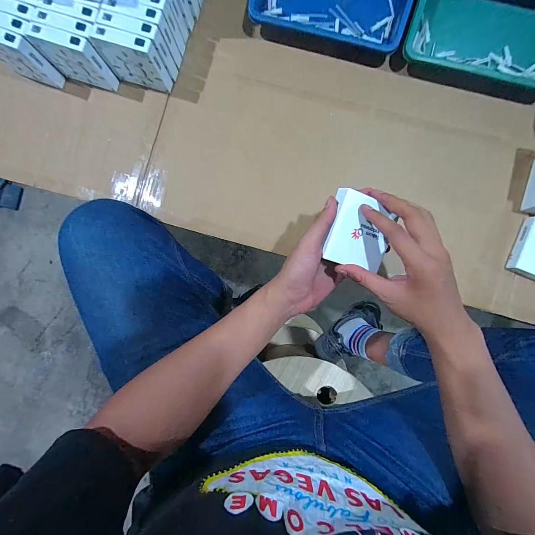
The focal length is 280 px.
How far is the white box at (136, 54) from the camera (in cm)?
42.6
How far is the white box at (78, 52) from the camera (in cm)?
42.9
